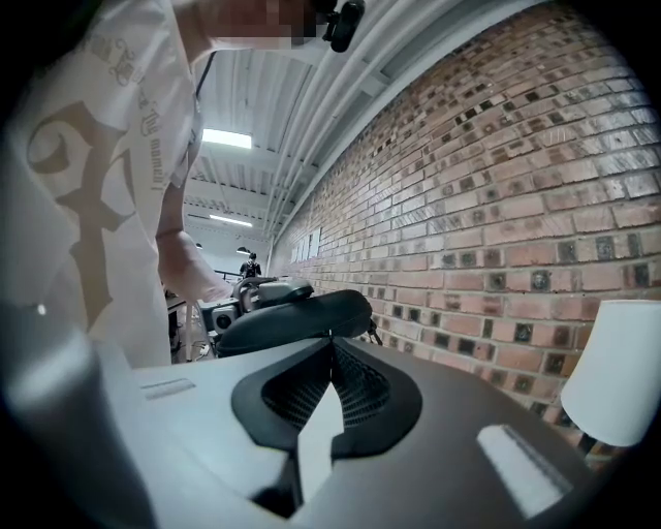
Input: I want to know how far the surface at (192, 219) is from the camera. Report lengths in m. Roughly is fine.
Output: 3.8
Input: Can you tell if the case located at (293, 316) is more than 0.2 metres away from the camera?
Output: no
Input: Estimate the true distance between the surface at (192, 219) and the case located at (293, 316). Report lengths in m. Roughly is fine.
Output: 5.8
Input: From the camera's point of view, which is nearer: the surface at (355, 135) or the surface at (417, 203)?
Output: surface at (417, 203)
Input: How far does the camera sit from the surface at (222, 203)? Report lengths in m. Roughly is fine.
Output: 3.7
Input: is the surface at (315, 182) nearer to camera compared to the surface at (223, 228)
Output: yes
Input: What is the Euclidean distance between the surface at (223, 228) and the surface at (417, 203)? Report lengths in m. Roughly is fine.
Output: 5.1
